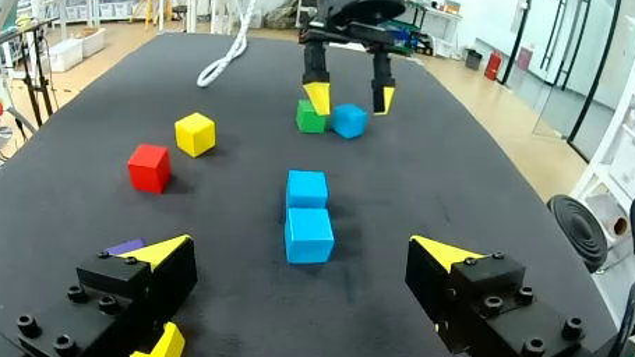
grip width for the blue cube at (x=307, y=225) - 3.2 centimeters
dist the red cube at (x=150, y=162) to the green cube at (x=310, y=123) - 19.2 centimeters
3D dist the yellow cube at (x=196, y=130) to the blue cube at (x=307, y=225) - 14.9 centimeters
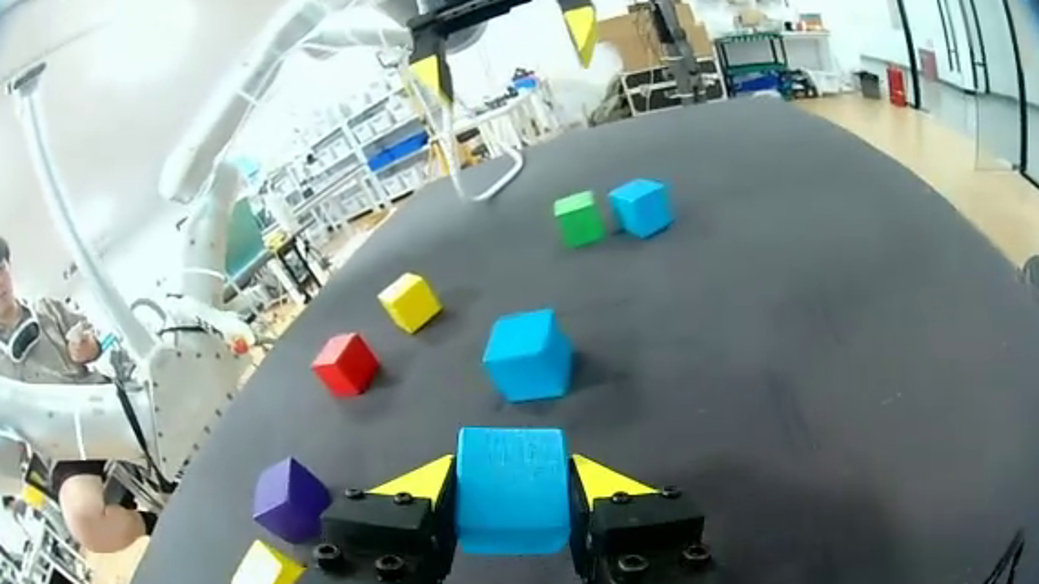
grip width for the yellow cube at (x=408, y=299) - 3.3 centimeters
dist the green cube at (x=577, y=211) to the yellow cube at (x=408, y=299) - 13.5 centimeters
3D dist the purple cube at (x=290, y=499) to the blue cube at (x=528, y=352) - 13.4 centimeters
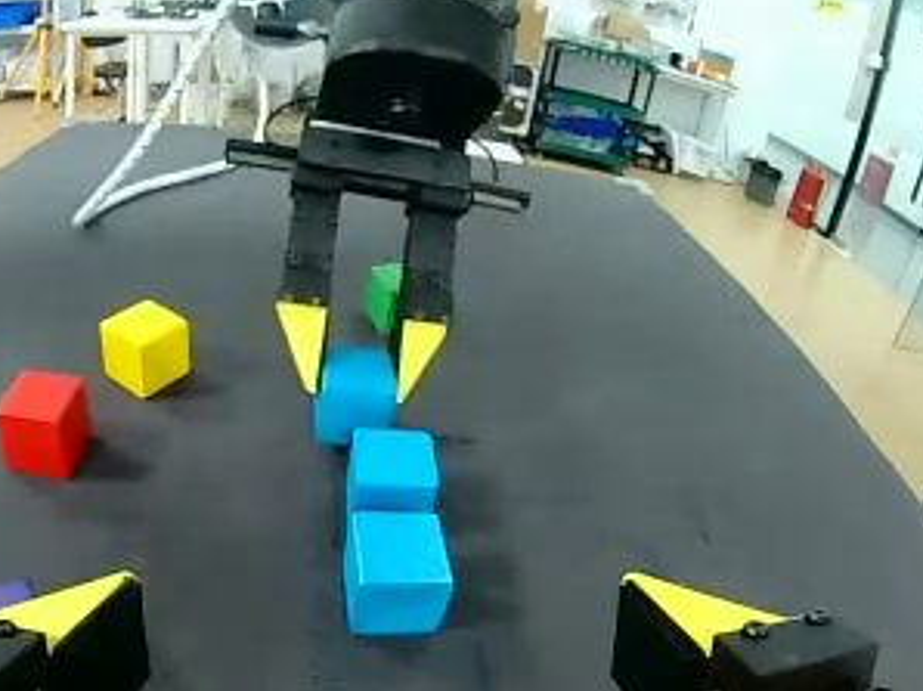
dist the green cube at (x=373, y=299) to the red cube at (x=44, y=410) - 19.7 centimeters
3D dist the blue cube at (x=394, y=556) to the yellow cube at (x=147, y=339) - 15.1 centimeters
